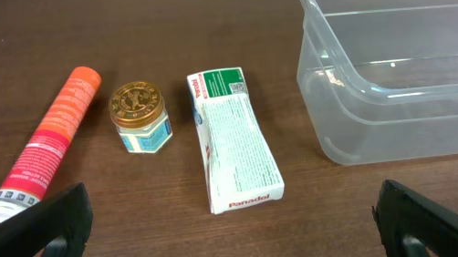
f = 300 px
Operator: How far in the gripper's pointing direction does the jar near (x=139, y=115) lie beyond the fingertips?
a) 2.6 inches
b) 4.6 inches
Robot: b)
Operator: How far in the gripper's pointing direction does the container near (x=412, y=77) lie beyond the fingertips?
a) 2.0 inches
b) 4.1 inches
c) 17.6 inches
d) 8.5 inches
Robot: d)
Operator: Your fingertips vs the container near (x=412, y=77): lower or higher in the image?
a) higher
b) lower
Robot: b)
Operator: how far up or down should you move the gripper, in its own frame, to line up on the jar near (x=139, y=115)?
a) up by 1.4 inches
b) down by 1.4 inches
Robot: b)
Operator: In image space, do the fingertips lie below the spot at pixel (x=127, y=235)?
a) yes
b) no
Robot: b)
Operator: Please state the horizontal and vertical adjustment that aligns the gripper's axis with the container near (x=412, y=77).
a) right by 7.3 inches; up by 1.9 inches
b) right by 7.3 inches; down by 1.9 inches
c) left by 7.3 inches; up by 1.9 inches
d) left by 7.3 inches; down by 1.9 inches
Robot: b)
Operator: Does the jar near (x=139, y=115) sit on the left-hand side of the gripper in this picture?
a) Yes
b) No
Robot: a)
